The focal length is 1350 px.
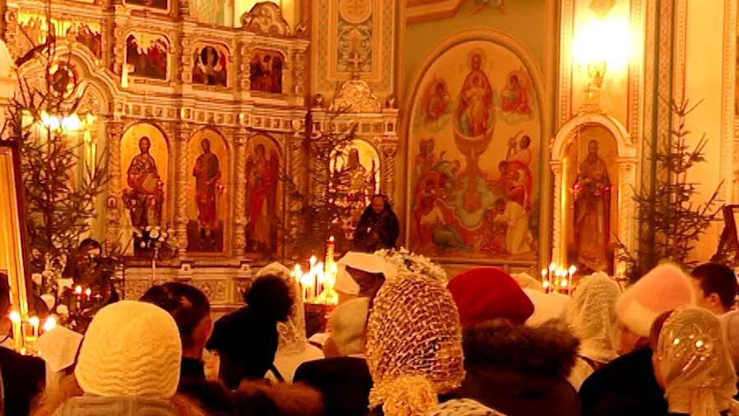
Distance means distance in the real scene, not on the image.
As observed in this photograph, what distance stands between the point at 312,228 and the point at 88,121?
3.79 m

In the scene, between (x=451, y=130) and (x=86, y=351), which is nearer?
(x=86, y=351)

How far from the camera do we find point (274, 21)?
19310mm

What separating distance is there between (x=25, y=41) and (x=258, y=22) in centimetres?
377

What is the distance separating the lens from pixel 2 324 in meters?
5.09

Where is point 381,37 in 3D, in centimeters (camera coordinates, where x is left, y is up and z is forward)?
(-17, 246, 1978)

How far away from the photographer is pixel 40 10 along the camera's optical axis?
16.8 m

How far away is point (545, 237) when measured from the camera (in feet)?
58.8

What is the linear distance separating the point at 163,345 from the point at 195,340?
1.13m

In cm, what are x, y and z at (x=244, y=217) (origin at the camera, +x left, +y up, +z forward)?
(173, -13, 1870)

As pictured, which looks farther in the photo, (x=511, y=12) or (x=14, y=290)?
(x=511, y=12)

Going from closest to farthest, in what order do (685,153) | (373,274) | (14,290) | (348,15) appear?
(373,274)
(14,290)
(685,153)
(348,15)

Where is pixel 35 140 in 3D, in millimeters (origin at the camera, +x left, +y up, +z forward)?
(3534, 717, 14310)

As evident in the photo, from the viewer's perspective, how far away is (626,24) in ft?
55.9

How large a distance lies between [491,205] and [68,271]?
22.4ft

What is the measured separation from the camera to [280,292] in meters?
4.97

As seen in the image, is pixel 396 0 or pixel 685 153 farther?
pixel 396 0

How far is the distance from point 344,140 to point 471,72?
2.03 metres

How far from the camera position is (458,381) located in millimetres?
3019

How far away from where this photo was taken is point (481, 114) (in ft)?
62.2

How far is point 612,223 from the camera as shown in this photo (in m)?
16.9

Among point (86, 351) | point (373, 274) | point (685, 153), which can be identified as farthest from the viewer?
point (685, 153)

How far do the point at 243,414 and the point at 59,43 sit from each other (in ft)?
43.2
